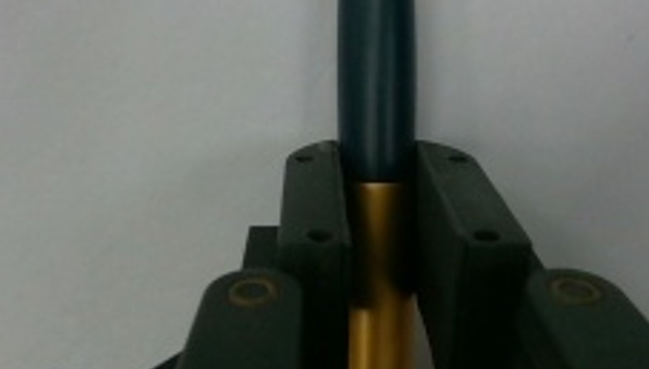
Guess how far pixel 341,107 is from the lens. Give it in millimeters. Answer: 91
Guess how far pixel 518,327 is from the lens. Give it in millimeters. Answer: 69
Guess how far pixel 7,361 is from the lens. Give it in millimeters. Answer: 120
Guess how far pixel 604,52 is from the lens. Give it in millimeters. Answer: 105
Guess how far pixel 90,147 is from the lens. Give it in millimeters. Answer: 113
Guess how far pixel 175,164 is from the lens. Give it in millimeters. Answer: 112
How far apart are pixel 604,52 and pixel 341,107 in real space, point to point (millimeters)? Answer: 49
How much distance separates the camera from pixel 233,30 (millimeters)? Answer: 108
